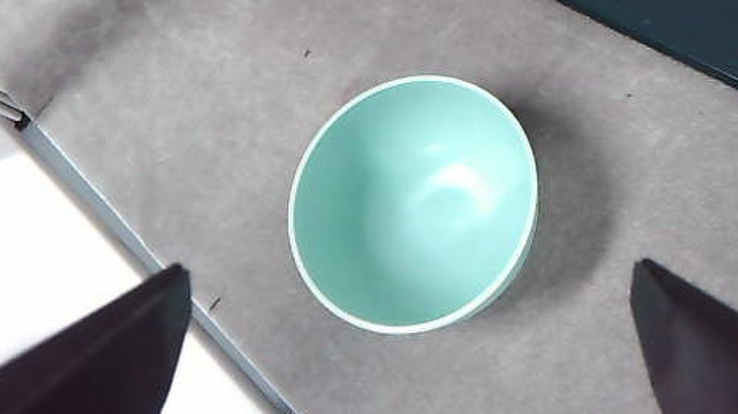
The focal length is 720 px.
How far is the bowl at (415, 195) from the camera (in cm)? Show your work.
Physical size ≈ 11.9 cm
Edge pixels: (290, 203), (536, 203)
Apparent size = 536 - 290 = 246 px
Depth = focal length · physical size / apparent size = 720 · 11.9 / 246 = 34.8 cm
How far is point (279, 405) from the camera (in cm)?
37.2
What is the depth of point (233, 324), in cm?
38.9
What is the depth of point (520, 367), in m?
0.33
